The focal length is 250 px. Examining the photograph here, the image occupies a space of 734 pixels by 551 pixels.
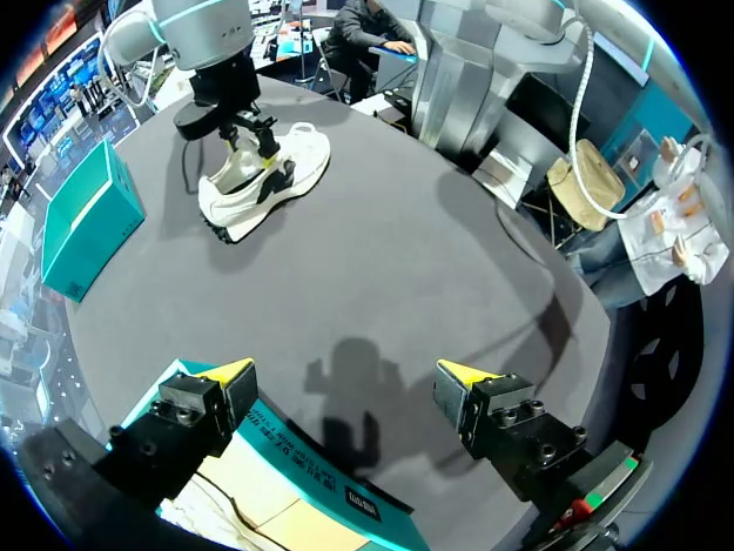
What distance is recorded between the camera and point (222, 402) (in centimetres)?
7.1

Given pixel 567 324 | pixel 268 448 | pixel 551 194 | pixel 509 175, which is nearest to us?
pixel 268 448

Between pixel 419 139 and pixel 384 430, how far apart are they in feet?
3.068

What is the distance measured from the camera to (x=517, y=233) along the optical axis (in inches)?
18.54

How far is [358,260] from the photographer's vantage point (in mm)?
405

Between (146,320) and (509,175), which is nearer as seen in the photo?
(146,320)

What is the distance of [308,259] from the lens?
39.6 centimetres

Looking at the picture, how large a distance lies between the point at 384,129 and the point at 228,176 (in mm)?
396

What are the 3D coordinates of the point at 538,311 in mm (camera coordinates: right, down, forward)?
(342, 72, 406)

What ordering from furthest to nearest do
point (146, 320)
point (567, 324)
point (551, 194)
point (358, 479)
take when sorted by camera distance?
1. point (551, 194)
2. point (567, 324)
3. point (146, 320)
4. point (358, 479)

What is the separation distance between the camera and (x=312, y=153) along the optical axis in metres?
0.422

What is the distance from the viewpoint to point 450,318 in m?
0.383

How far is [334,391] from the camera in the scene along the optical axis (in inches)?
12.71

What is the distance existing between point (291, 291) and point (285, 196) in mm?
180

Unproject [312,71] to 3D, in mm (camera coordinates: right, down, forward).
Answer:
(-556, -2207, 1961)

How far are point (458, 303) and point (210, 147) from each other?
0.675 m

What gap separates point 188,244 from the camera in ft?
1.244

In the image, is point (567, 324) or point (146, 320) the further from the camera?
point (567, 324)

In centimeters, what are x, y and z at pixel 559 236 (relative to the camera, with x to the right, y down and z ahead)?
(147.6, -29.4, 146.4)

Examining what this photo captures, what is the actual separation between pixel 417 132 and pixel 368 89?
34.72 inches

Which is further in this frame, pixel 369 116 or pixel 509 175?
pixel 509 175

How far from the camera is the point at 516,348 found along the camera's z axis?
1.228 feet

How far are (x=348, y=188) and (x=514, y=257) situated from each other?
36.5cm
